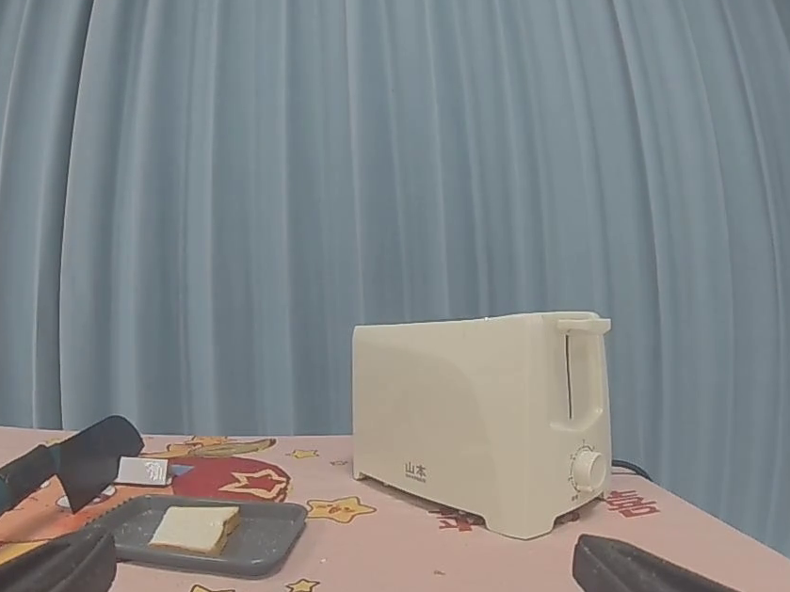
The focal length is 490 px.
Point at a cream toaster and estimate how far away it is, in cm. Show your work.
Pixel: (490, 418)
Edges: (480, 319), (482, 519)
Size in pixels = √((482 − 480)² + (519 − 319)²) = 200 px
True size ≈ 15.1 cm
Depth = focal length × true size / size in pixels = 490 × 15.1 / 200 = 37.0 cm
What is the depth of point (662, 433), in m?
1.140
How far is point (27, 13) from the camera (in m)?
1.308
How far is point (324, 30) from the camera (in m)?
1.273
